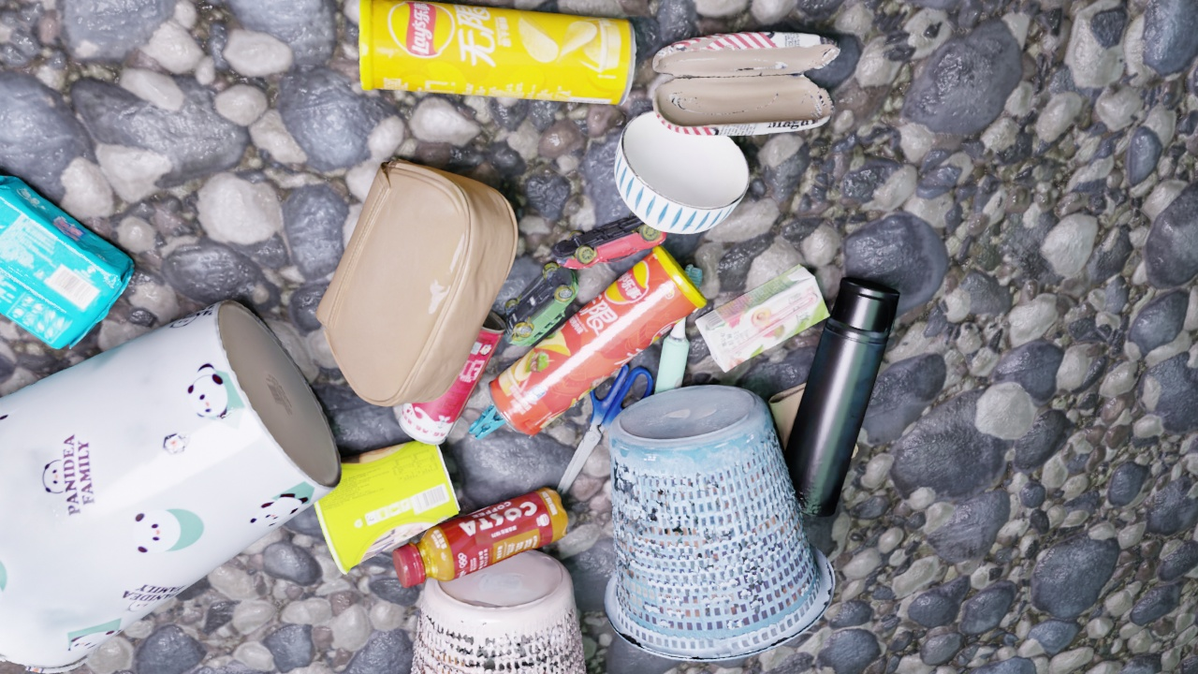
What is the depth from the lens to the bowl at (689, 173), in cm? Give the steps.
Edge pixels: (613, 174), (749, 174)
True size across the view: about 11.9 cm
Size in the image = 749 - 613 = 136 px
Focal length: about 860 px
Distance = focal length * true size / size in the image = 860 * 11.9 / 136 = 75.2 cm
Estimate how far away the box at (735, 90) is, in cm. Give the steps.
Edge pixels: (653, 100), (832, 101)
True size across the view: about 15.4 cm
Size in the image = sqrt((832 - 653)^2 + (101 - 100)^2) = 179 px
Distance = focal length * true size / size in the image = 860 * 15.4 / 179 = 74.0 cm
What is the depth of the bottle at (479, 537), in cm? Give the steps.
Edge pixels: (395, 570), (563, 507)
True size across the view: about 18.2 cm
Size in the image = sqrt((563 - 395)^2 + (570 - 507)^2) = 179 px
Distance = focal length * true size / size in the image = 860 * 18.2 / 179 = 87.4 cm
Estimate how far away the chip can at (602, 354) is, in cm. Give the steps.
Edge pixels: (479, 439), (685, 270)
True size across the view: about 25.2 cm
Size in the image = sqrt((685 - 479)^2 + (439 - 270)^2) = 266 px
Distance = focal length * true size / size in the image = 860 * 25.2 / 266 = 81.5 cm
